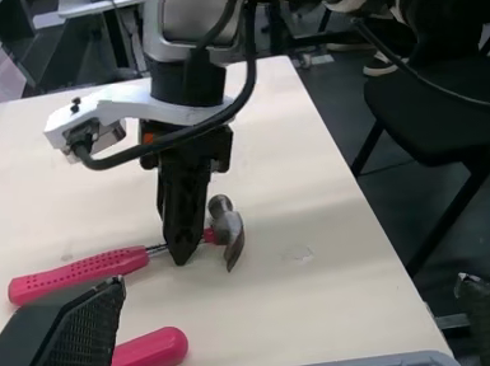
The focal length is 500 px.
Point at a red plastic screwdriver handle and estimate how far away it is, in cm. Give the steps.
Position in the image: (120, 262)
Edge pixels: (7, 295), (146, 253)
Apparent size = sqrt((146 - 7)^2 + (295 - 253)^2) = 145 px
Physical size: about 10.1 cm
Depth = focal length * physical size / apparent size = 500 * 10.1 / 145 = 34.8 cm
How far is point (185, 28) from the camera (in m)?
0.282
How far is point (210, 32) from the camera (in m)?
0.280
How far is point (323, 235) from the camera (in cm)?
37.1
